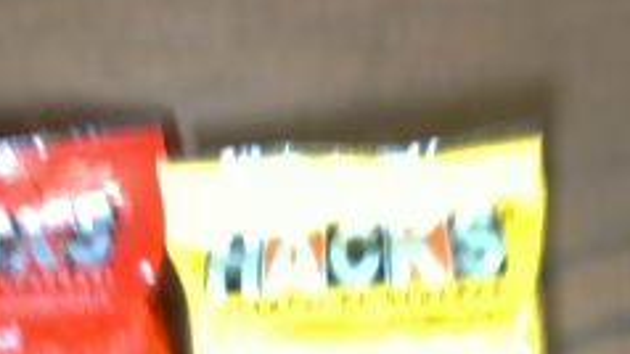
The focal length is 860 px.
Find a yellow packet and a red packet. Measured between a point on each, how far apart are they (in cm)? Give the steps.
Yellow packet: at (356, 257), depth ≈ 25.0 cm
Red packet: at (3, 231), depth ≈ 27.8 cm
Gap in the image plane ≈ 11.2 cm
Depth gap = 27.8 - 25.0 = 2.8 cm
Straight-line distance = √(gap in the image plane² + depth gap²) = √(11.2² + 2.8²) = 11.5 cm
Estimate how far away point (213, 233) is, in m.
0.26
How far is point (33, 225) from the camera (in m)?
0.28
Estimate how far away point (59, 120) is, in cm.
29.3
